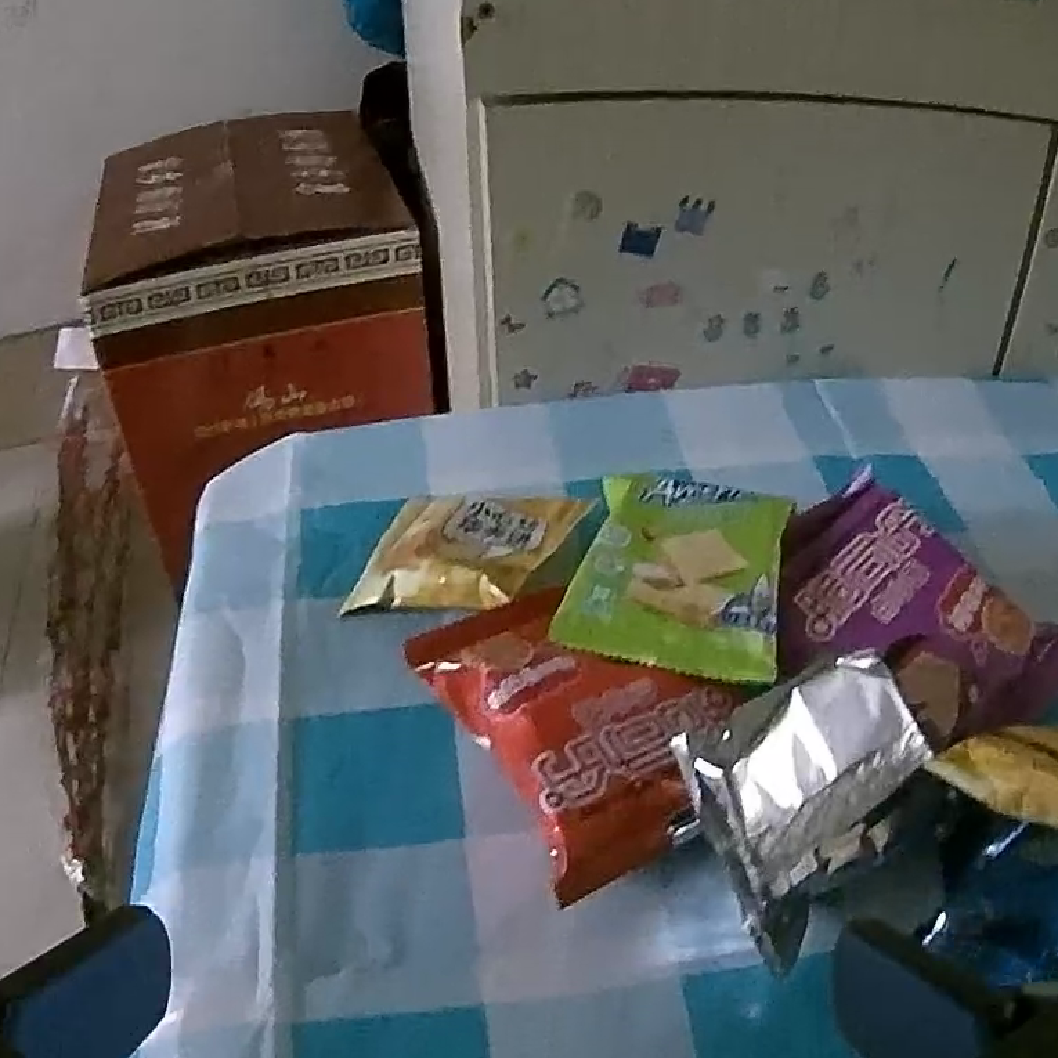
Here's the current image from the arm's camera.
If the arms must not cross, with one working from the image's left and the other from its right, which object goes to the right arm, the small yellow packet @ (466, 551) or the green packet @ (674, 578)?
the green packet
Shifting my gaze from the red packet @ (605, 751) to the silver foil packet @ (798, 793) in this shot, do my eyes move right or left?
right
After rotating the picture half a turn, is the silver foil packet @ (798, 793) on the left or right of the red packet @ (605, 751)?
left
If the green packet @ (674, 578) stays put and the purple packet @ (923, 606) is nudged so they touch, which way is the purple packet @ (923, 606) nudged, right or left, as the camera sees it?
left
To move the purple packet @ (923, 606) toward the frame edge it is already nearest, should the wrist yaw left or right?
left
